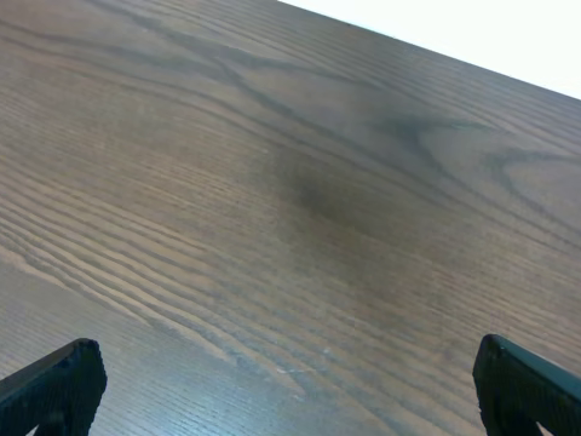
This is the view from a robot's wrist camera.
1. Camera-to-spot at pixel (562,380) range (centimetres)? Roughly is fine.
7
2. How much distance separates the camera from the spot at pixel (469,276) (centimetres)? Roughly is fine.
34
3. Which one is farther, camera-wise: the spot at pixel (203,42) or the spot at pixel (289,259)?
spot at pixel (203,42)
